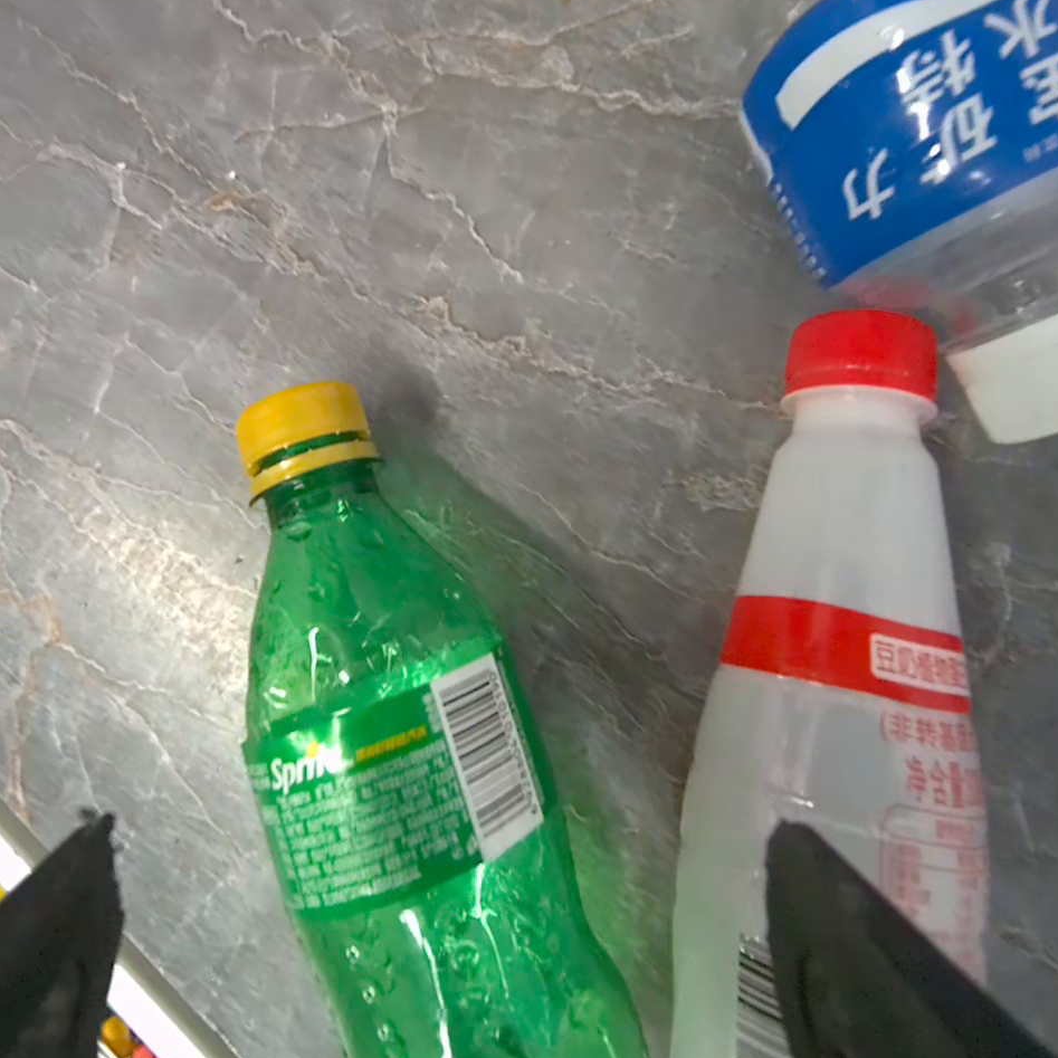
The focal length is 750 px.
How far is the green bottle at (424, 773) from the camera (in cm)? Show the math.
Actual size ≈ 5.5 cm
Opposite edges: (263, 818), (537, 742)
Size in pixels = √((537 - 263)² + (818 - 742)²) = 284 px
Distance = focal length · actual size / size in pixels = 750 · 5.5 / 284 = 14.5 cm
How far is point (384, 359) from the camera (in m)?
0.204
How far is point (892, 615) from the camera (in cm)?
14.3
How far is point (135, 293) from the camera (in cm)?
21.5
